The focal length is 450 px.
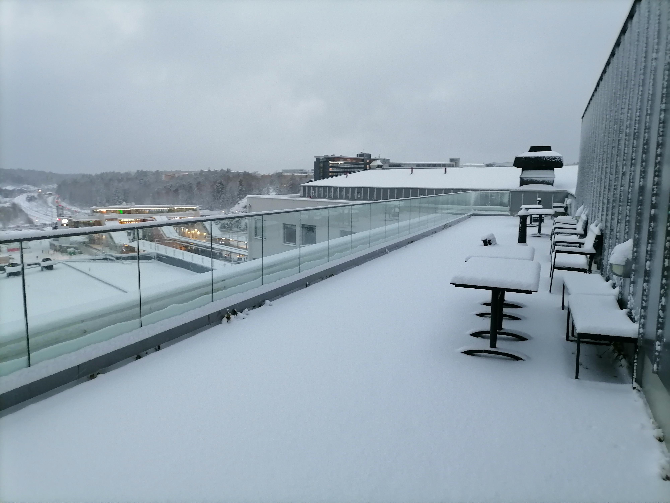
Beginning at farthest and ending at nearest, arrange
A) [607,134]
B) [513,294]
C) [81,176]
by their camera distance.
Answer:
[81,176]
[607,134]
[513,294]

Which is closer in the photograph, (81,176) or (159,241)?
(159,241)

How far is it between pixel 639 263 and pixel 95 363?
15.4ft

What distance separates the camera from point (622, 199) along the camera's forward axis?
5.43 metres

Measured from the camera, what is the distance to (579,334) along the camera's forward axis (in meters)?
3.46

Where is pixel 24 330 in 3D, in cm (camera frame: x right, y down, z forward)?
(-221, 56, 321)

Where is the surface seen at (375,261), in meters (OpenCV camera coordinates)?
(0.81, 0.19, 8.91)

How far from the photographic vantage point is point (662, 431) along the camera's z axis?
2.80 m

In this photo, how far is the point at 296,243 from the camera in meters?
6.57

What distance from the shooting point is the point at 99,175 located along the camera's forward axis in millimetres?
65812

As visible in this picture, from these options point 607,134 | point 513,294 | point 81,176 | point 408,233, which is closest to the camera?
point 513,294

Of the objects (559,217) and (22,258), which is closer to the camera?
(22,258)

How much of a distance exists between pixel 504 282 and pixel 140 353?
10.8 feet

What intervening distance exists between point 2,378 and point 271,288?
3235mm

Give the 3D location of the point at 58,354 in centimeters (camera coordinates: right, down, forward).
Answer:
(-211, 79, 344)

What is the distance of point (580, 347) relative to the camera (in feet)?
14.4

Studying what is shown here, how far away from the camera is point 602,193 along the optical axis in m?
7.73

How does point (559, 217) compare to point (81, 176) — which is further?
point (81, 176)

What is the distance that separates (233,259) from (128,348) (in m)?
1.66

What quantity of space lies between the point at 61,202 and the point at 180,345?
86.4 feet

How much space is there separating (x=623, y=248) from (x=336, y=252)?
446 cm

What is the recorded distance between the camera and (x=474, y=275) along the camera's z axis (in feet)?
13.5

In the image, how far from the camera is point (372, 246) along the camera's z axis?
9.34m
